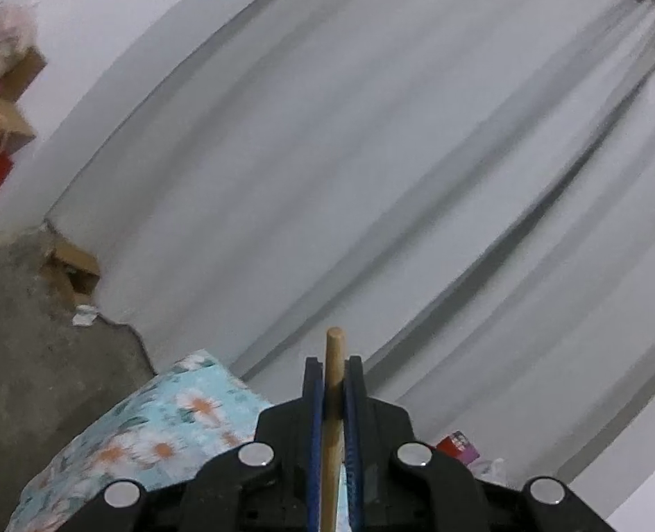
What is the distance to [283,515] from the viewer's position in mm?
68

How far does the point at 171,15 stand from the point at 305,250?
0.75 m

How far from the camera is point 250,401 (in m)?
0.54

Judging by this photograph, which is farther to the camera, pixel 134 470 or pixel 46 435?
pixel 46 435

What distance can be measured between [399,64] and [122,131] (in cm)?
88.0

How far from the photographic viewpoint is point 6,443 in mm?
617

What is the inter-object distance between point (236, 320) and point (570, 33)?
147.9 cm

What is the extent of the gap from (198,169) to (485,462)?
53.82 inches

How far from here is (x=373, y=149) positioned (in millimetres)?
1185

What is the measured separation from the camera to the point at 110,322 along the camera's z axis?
1.23 meters

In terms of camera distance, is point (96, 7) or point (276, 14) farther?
point (276, 14)

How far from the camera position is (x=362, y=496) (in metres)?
0.07

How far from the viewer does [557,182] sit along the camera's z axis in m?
1.17

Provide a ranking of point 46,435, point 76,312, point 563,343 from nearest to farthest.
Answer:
point 46,435, point 76,312, point 563,343

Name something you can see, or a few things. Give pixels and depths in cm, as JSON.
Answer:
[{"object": "flowery worktop", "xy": [132, 449], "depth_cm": 31.7}]

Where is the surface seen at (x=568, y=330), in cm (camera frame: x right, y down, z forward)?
(82.9, 22.0, 129.3)

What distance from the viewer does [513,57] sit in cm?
115.9

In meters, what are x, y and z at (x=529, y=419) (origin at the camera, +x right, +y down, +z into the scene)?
(0.725, 0.547, 1.339)
